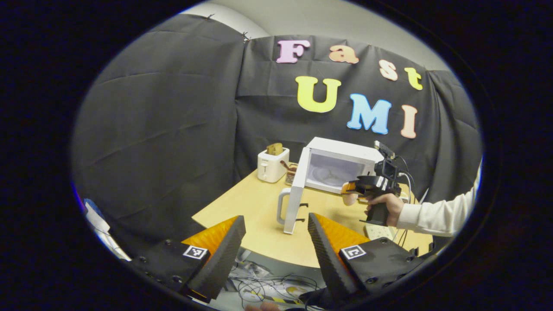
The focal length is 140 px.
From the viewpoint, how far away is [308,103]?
970 mm

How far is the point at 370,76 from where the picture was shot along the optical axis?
0.732 metres

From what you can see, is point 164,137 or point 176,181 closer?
point 164,137

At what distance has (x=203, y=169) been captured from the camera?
0.894 meters

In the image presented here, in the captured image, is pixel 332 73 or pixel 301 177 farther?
pixel 332 73

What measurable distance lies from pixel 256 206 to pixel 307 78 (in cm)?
107.1

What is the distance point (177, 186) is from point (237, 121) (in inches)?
30.55

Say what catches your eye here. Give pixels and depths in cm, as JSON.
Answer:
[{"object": "microwave", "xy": [337, 166], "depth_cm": 77.2}, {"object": "white toaster", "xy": [272, 164], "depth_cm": 76.8}]

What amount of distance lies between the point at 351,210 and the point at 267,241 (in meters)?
0.446

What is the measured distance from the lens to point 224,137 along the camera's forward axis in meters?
1.037

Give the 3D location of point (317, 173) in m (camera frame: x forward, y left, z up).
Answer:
(0.812, -0.255, -0.114)

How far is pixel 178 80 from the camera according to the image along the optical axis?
519 millimetres

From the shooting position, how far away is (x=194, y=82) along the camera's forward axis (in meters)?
0.630

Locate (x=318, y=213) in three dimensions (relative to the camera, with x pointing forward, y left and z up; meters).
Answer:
(0.573, -0.198, -0.297)

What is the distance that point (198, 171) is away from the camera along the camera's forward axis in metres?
0.861

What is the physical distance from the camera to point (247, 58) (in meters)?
0.926

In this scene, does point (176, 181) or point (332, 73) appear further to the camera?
point (332, 73)

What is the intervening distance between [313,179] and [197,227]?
3.331 ft
